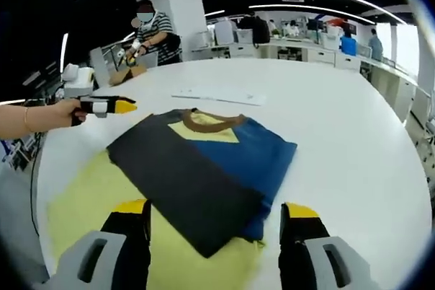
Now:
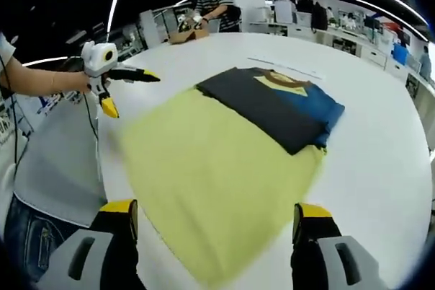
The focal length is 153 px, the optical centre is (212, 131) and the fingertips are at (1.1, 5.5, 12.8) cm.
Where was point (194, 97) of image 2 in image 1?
[101, 168]
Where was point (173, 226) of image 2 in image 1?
out of view
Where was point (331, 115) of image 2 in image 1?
[274, 171]
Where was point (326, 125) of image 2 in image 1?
[263, 198]
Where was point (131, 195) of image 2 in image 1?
out of view
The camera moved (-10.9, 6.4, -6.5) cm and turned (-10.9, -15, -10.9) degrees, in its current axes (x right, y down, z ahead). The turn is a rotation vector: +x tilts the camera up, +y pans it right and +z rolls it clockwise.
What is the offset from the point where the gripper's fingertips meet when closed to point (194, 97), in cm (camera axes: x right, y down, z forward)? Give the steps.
Match in image 1: (101, 168)
Lens distortion: too large to triangulate
Estimated depth ≈ 34.9 cm
Right of the camera ≈ -4.3 cm
Down from the camera ≈ -7.9 cm
From the fingertips = (right, down, depth) - fingertips = (-4.3, -7.9, 34.9) - (1.1, 5.5, 12.8) = (-5.4, -13.4, 22.1) cm
Between the fingers? no
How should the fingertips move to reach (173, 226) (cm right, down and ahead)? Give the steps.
Match in image 1: out of view, so can't triangulate
Estimated depth ≈ 14.9 cm
Right of the camera ≈ -4.6 cm
Down from the camera ≈ 10.9 cm
From the fingertips = (right, down, depth) - fingertips = (-4.6, 10.9, 14.9) - (1.1, 5.5, 12.8) = (-5.7, 5.4, 2.1) cm
Between the fingers? no
